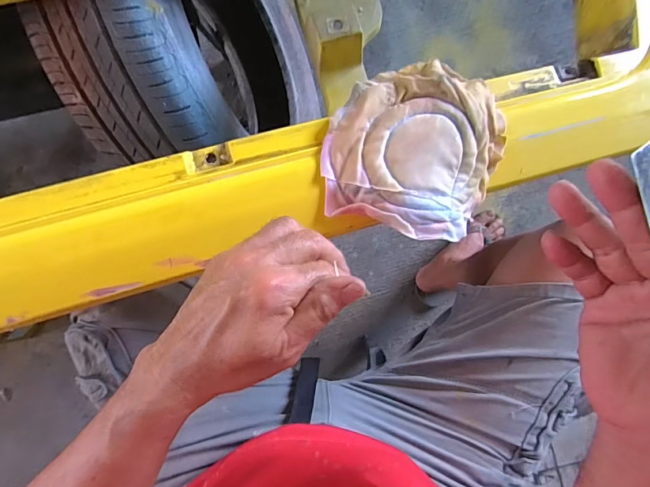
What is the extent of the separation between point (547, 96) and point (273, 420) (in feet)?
1.433

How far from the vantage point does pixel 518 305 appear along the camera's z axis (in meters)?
0.454

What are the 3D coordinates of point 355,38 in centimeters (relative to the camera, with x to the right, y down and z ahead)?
(3.0, -20.2, 40.1)

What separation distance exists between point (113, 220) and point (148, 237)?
3.2cm

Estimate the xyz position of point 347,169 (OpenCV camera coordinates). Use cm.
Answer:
(2.0, -6.5, 35.7)

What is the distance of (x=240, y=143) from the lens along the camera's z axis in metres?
0.368

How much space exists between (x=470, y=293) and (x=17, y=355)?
3.307 feet

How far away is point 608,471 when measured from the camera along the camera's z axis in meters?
0.253

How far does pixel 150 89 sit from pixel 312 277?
0.948 feet

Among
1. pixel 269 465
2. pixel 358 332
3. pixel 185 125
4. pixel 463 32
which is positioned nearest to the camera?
pixel 269 465

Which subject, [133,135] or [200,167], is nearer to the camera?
[200,167]

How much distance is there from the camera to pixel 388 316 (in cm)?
96.4

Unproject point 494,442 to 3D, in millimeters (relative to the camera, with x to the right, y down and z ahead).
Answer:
(177, 209, 427)

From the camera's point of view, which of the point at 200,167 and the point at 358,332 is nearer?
the point at 200,167

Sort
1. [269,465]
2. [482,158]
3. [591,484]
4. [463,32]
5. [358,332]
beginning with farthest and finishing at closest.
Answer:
[463,32] > [358,332] > [482,158] > [269,465] > [591,484]

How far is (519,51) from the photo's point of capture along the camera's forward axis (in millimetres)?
1067

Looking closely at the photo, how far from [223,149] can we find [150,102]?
0.116 metres

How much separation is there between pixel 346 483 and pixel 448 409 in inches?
7.01

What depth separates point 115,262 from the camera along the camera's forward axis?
34.6cm

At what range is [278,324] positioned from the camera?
24.7cm

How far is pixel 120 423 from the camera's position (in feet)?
0.841

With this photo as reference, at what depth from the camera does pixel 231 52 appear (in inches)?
34.18

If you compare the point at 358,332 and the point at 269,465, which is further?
the point at 358,332
